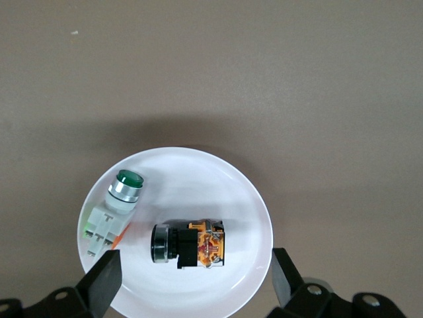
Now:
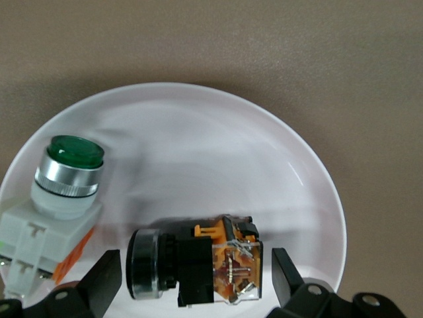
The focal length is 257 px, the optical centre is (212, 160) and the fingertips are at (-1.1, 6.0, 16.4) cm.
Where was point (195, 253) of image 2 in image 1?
[188, 237]
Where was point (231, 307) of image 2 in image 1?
[207, 270]
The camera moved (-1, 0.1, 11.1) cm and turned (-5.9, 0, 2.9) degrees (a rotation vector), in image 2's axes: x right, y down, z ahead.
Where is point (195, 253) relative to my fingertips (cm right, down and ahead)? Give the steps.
Same point in image 1: (188, 237)
Lens distortion: small
Corrected for the turn = (188, 237) rotated by (5.9, 0, -2.9) degrees = (192, 210)
Parallax in y = 210 - 253 = -43 px
Pixels from centre = 210 - 160 = 50 px
Depth = (focal length * move down - pixels from centre * move ahead) / parallax = (257 * 0.1 - 50 * 11.1) / (-43) = (25.7 - 555) / (-43) = -529.3 / (-43) = 12.3 cm
Right of the camera = (x - centre x) * depth / focal length = (195 - 212) * 12.3 / 257 = -0.8 cm
Down from the camera = (y - centre y) * depth / focal length = (253 - 160) * 12.3 / 257 = 4.5 cm
From the fingertips = (right, down, depth) - fingertips = (-0.8, 4.5, 12.3) - (-1.1, 6.0, 16.4) = (0.3, -1.5, -4.1) cm
Would the fingertips close on that exact spot? no
